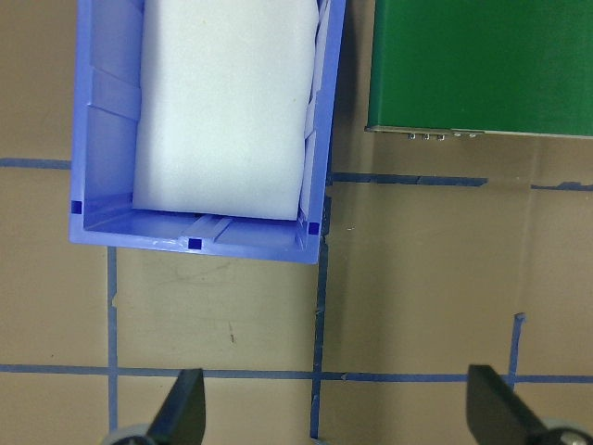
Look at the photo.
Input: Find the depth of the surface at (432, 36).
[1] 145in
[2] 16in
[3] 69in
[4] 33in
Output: 2
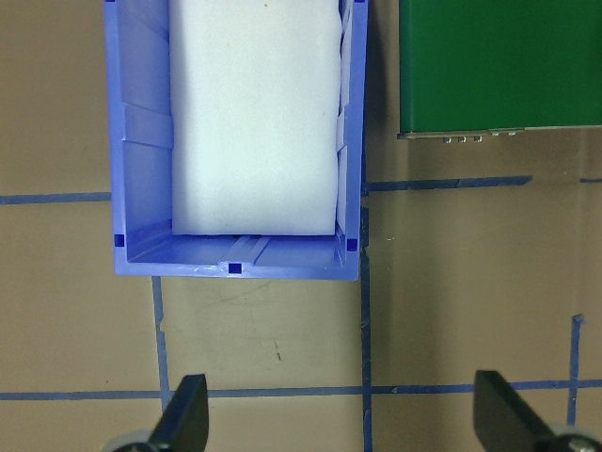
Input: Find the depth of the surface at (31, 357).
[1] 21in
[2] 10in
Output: 1
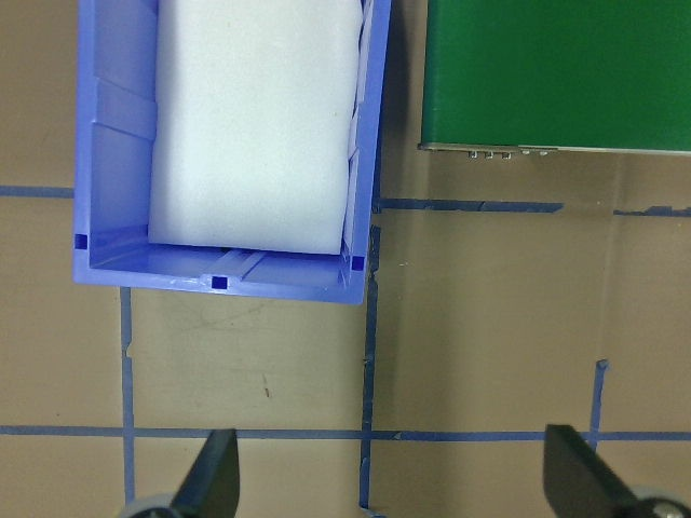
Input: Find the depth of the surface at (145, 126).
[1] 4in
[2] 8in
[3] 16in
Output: 3
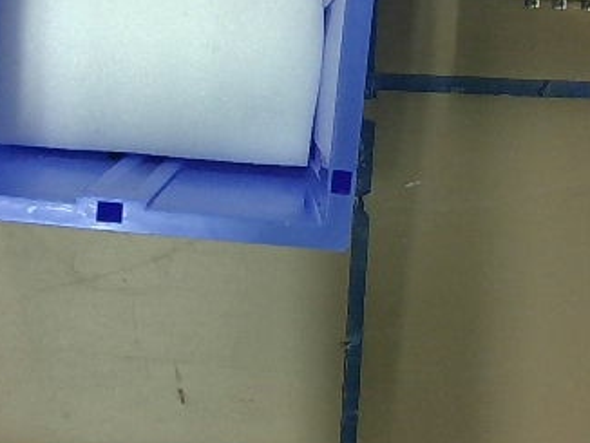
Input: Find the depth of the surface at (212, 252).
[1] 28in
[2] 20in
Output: 2
